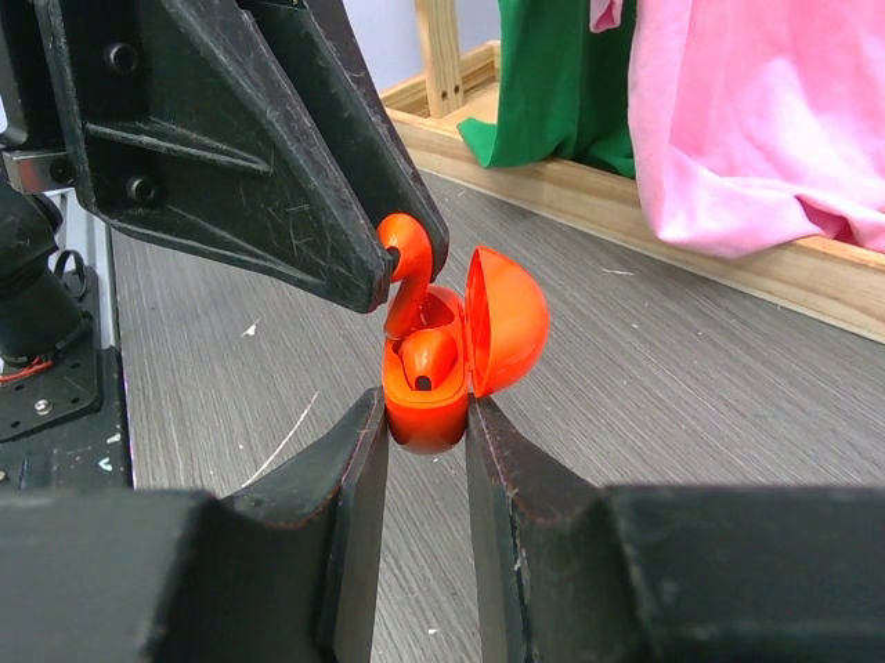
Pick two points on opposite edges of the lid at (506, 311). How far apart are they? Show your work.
True size ≈ 3.2 cm
Opposite edges: (506, 257), (506, 387)
Size in pixels = 387 − 257 = 130 px
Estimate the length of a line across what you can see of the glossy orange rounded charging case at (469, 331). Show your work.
True size ≈ 3.9 cm
Opposite edges: (385, 335), (547, 329)
Size in pixels = √((547 − 385)² + (335 − 329)²) = 162 px
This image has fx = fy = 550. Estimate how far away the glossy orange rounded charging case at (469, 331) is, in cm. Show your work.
Distance = focal length × true size / size in pixels = 550 × 3.9 / 162 = 13.2 cm
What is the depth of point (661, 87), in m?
0.294
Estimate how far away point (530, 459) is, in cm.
9.4
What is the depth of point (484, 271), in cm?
12.8
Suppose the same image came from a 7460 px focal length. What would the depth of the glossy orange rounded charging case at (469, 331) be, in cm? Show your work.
Distance = focal length × true size / size in pixels = 7460 × 3.9 / 162 = 179.6 cm
